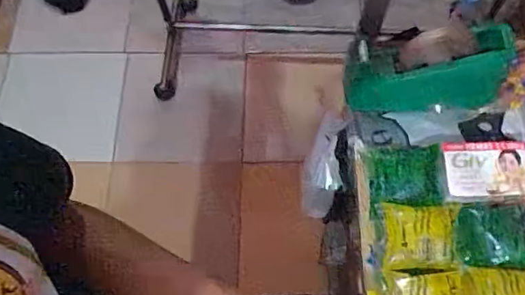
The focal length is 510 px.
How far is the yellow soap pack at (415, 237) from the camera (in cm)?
57.5
